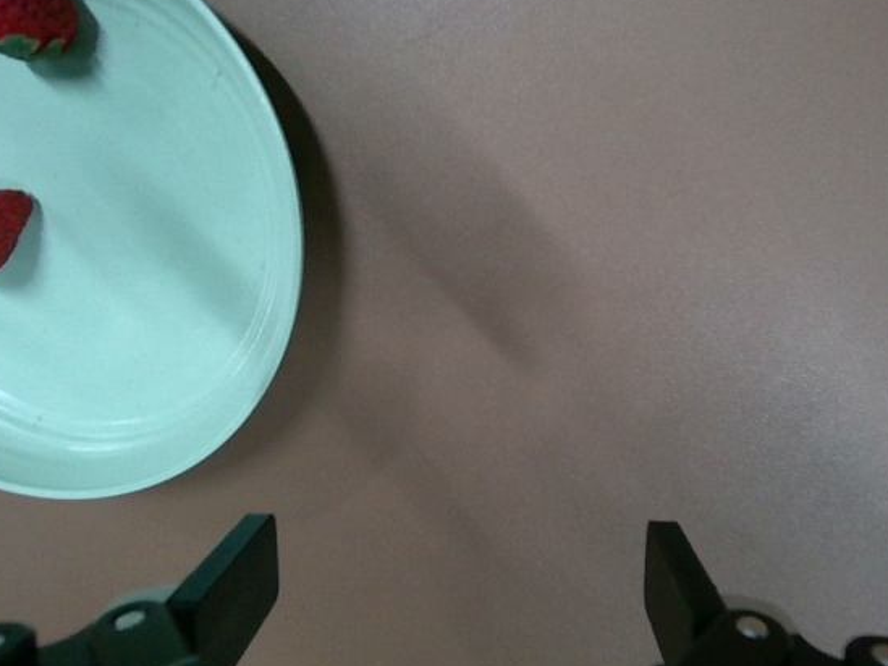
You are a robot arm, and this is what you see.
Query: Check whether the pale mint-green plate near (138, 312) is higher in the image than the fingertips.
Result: Yes.
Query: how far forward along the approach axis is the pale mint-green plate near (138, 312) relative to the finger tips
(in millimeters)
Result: The pale mint-green plate near (138, 312) lies ahead of the gripper tips, along the gripper axis, by 74 millimeters.
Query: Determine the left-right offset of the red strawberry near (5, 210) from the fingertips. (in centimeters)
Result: The left/right displacement of the red strawberry near (5, 210) relative to the tool tip is 16.3 centimeters to the left.
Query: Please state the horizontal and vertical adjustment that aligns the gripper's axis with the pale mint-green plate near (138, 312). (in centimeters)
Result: The alignment correction needed for the pale mint-green plate near (138, 312) in the gripper's own frame is 12.6 centimeters to the left and 5.8 centimeters up.
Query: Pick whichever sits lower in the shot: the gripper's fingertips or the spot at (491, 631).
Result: In the shot, the spot at (491, 631) appears lower than the gripper's fingertips.
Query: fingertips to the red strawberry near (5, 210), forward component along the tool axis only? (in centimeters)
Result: Depth-wise, along the approach, the red strawberry near (5, 210) lies in front of the fingers by 6.1 centimeters.
